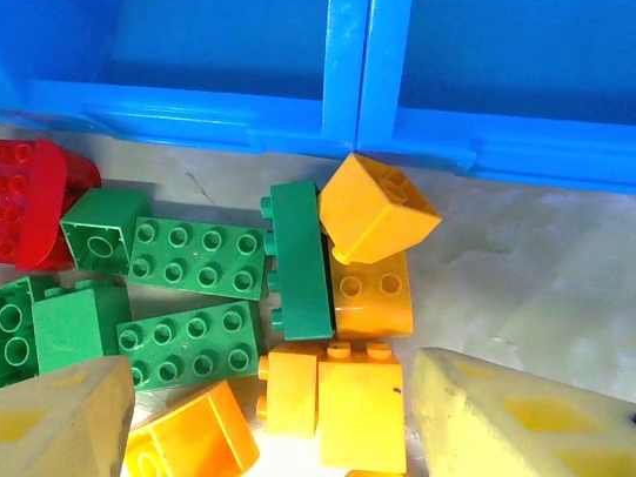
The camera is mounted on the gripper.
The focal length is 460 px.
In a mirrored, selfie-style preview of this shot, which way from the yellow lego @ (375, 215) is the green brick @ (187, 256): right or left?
right
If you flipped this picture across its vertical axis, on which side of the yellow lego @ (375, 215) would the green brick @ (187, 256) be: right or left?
right
